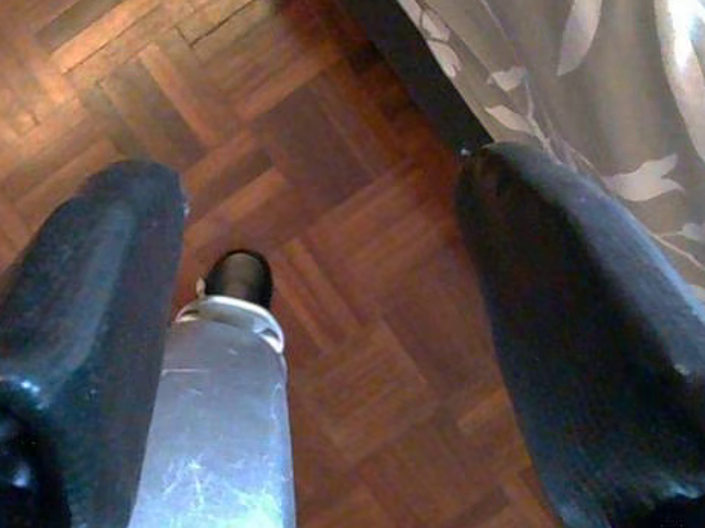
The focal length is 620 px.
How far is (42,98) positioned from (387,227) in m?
0.38

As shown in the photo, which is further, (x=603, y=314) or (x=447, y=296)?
(x=447, y=296)

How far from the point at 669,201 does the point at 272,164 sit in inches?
15.93

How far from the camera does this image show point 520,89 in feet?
1.30

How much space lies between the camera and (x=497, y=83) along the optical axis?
0.42 metres

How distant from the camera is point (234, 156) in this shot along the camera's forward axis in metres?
0.65

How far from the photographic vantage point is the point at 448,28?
0.42 metres

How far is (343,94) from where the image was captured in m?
0.65

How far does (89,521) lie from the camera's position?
0.06m

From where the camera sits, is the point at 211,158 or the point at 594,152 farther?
the point at 211,158

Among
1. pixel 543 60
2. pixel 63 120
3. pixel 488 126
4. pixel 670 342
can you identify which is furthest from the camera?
pixel 63 120

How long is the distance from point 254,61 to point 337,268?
23.5 centimetres

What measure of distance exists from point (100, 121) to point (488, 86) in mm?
405

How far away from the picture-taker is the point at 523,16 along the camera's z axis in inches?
13.60

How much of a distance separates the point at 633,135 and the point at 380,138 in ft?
1.16

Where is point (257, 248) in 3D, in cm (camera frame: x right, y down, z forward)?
(-10.4, -1.7, 67.2)

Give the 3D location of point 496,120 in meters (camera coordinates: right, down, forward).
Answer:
(0.102, -0.103, 0.450)

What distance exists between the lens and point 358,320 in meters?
0.69

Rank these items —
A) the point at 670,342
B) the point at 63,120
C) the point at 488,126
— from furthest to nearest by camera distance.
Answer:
the point at 63,120
the point at 488,126
the point at 670,342

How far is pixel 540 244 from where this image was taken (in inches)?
2.96

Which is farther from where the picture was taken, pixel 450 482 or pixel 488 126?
pixel 450 482

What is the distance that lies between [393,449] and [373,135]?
0.35m

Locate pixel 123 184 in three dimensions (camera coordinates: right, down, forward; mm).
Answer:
(-28, -10, 75)
